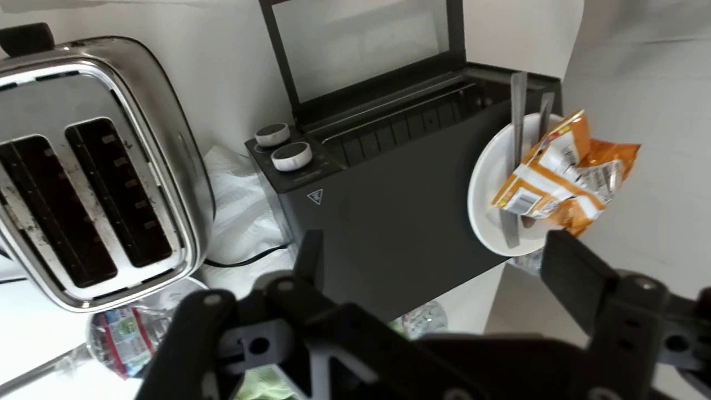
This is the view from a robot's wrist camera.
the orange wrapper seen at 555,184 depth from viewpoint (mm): 449
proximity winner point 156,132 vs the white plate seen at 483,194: point 156,132
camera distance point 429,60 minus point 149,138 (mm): 256
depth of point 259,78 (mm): 547
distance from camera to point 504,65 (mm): 684
